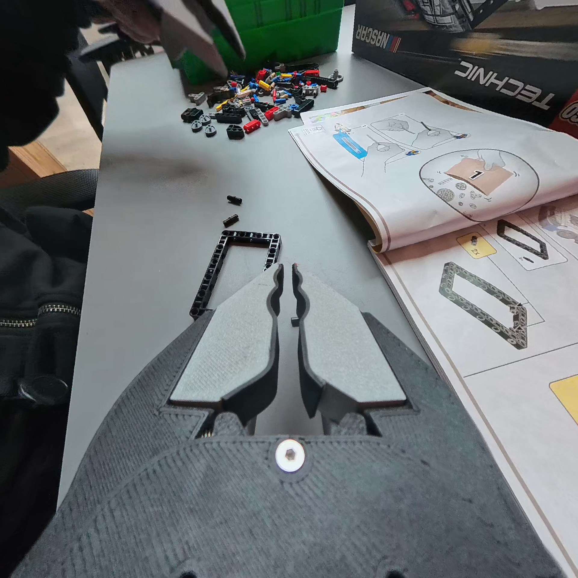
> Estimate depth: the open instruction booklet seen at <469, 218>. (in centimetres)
The distance from the camera to the open instruction booklet seen at <469, 218> is 18.5cm.
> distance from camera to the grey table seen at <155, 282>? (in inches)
The distance from the camera to the grey table seen at <155, 282> is 8.4in.
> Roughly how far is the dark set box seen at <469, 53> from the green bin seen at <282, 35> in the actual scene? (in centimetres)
Measured point to point, the dark set box seen at <469, 53> and the green bin seen at <282, 35> are 28.0cm apart.
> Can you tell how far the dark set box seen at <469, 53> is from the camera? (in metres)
Seen from the camera, the dark set box seen at <469, 53> lies at a depth of 0.283m.
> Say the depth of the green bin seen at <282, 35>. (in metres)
In camera coordinates, the green bin seen at <282, 35> has a depth of 0.391m.
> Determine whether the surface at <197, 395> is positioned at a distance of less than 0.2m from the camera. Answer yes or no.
Yes.
